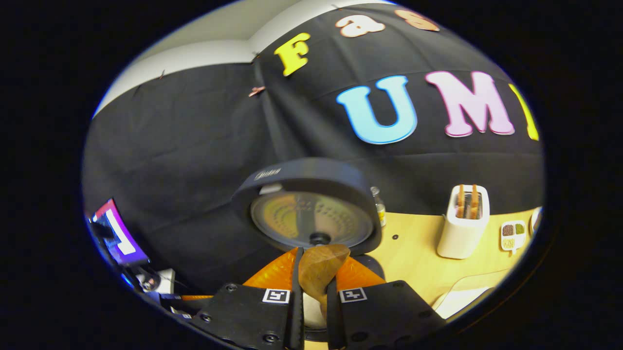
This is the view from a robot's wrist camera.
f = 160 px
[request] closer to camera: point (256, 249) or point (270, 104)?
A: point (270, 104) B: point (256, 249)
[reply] A
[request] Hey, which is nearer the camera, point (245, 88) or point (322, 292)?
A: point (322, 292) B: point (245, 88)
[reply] A
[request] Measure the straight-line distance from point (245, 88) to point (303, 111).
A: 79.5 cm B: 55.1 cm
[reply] B
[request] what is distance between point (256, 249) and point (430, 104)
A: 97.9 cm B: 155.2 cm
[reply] B
